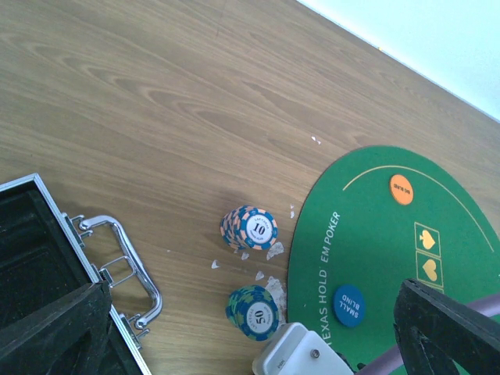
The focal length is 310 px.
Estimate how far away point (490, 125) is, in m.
0.690
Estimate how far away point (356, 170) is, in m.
0.450
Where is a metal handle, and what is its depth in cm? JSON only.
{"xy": [87, 224], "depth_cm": 26.1}
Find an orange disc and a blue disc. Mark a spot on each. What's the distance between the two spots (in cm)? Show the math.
Orange disc: at (401, 191), depth: about 47.7 cm
Blue disc: at (349, 306), depth: about 36.7 cm
Gap across the image: about 18.2 cm
Depth gap = 47.7 - 36.7 = 11.0 cm
Straight-line distance = sqrt(gap across the image^2 + depth gap^2) = sqrt(18.2^2 + 11.0^2) = 21.3 cm
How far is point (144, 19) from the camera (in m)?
0.373
